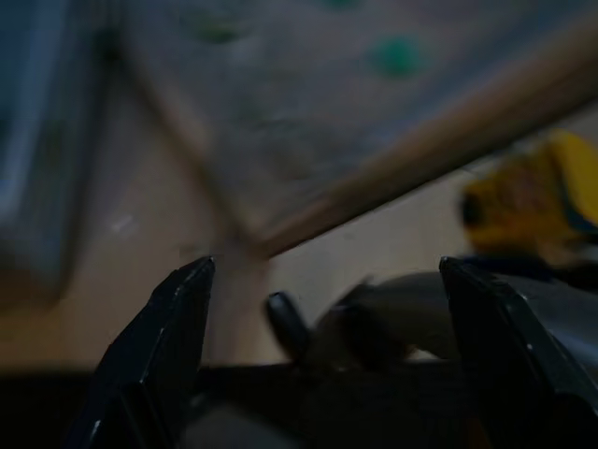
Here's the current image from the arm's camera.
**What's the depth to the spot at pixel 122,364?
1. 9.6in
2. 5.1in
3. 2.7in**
3. 2.7in

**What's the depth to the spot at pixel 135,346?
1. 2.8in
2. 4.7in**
1. 2.8in

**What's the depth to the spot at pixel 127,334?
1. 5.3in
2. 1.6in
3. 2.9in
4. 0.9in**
3. 2.9in

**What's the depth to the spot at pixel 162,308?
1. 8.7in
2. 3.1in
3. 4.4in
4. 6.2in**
2. 3.1in

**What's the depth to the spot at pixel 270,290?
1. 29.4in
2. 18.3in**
1. 29.4in

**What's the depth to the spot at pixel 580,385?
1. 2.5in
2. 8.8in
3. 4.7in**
1. 2.5in

